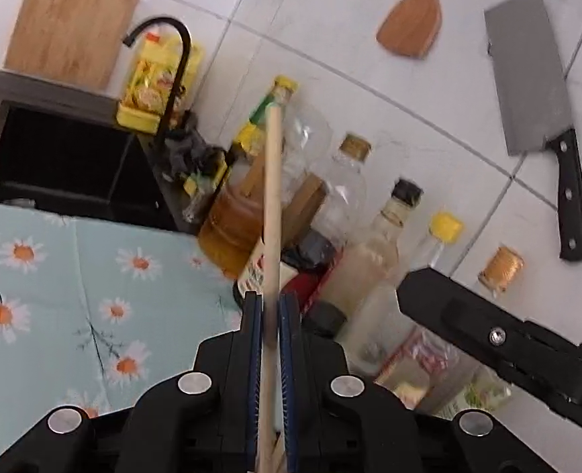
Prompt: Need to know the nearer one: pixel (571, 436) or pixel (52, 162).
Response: pixel (571, 436)

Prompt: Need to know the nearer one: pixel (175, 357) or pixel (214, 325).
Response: pixel (175, 357)

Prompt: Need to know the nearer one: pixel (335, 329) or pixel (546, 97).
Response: pixel (546, 97)

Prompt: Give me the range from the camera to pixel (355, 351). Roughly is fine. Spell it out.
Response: forty-five centimetres

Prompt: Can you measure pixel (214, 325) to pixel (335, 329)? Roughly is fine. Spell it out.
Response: fourteen centimetres

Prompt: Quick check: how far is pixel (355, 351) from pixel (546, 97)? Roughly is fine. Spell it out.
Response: thirty-four centimetres

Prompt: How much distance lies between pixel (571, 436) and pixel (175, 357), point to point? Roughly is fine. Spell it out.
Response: forty-one centimetres

